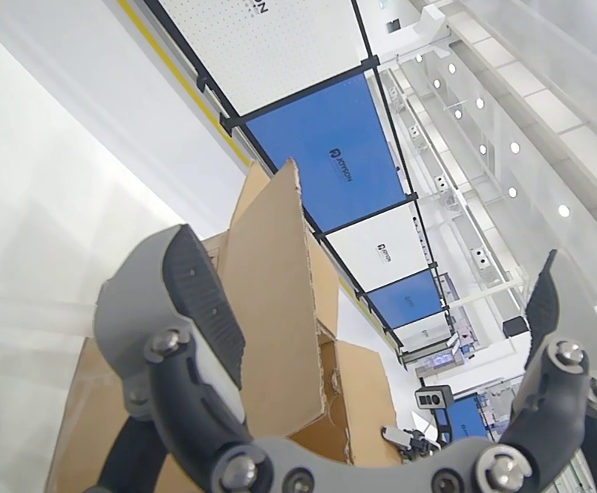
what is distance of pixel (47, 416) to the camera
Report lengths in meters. 0.342 meters
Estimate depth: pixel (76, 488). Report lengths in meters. 0.306 meters
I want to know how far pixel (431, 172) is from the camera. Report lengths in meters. 6.872 meters
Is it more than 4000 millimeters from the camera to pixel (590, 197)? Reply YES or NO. YES
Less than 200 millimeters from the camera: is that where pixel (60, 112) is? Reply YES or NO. NO
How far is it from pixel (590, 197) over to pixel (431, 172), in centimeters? 294.0 centimeters
